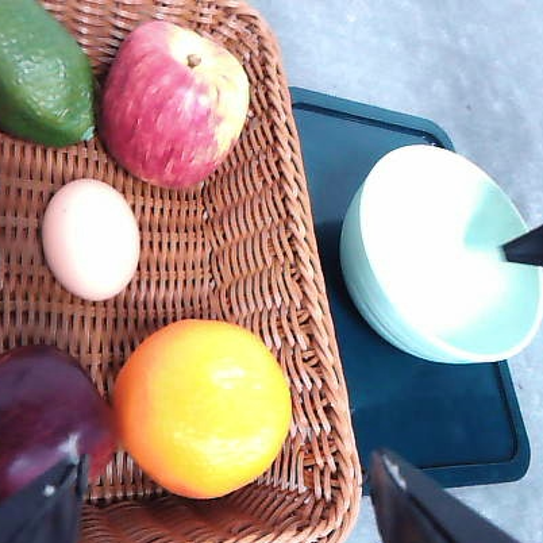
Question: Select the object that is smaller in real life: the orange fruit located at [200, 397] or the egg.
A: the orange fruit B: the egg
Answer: B

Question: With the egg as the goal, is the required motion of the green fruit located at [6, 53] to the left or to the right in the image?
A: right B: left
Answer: A

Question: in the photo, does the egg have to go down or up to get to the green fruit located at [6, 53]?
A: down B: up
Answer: B

